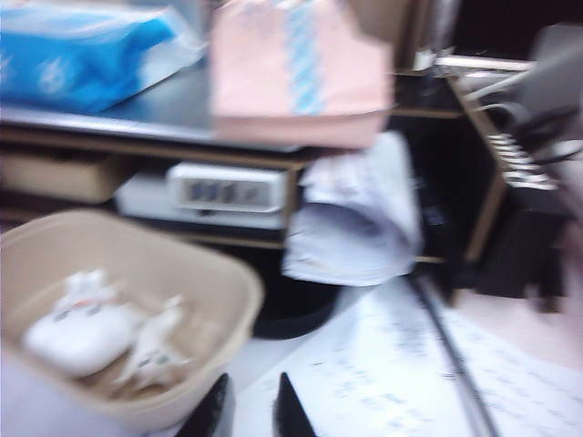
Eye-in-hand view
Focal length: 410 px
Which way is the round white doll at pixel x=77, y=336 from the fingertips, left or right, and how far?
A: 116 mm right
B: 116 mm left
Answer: B
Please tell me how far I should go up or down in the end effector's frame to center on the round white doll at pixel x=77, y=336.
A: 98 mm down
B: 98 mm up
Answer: A
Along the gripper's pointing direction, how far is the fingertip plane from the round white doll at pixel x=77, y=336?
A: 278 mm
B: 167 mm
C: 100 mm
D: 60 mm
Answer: C
